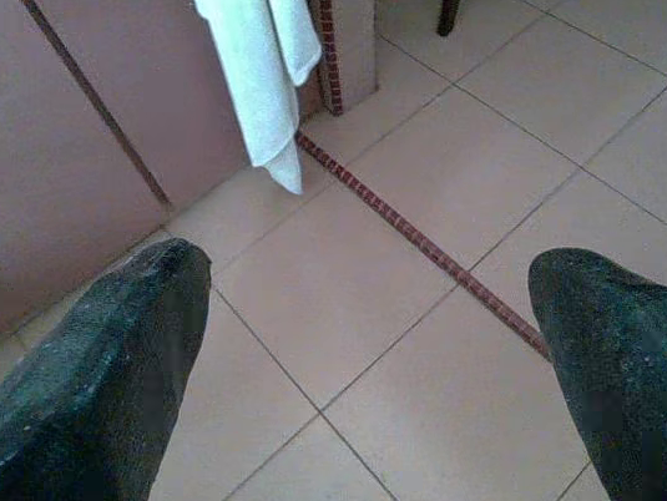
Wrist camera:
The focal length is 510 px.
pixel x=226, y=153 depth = 0.880 meters
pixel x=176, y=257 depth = 0.085 meters
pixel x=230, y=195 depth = 0.917 meters
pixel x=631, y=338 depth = 0.067 meters
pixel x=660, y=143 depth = 0.862 meters
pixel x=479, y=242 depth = 0.819 meters
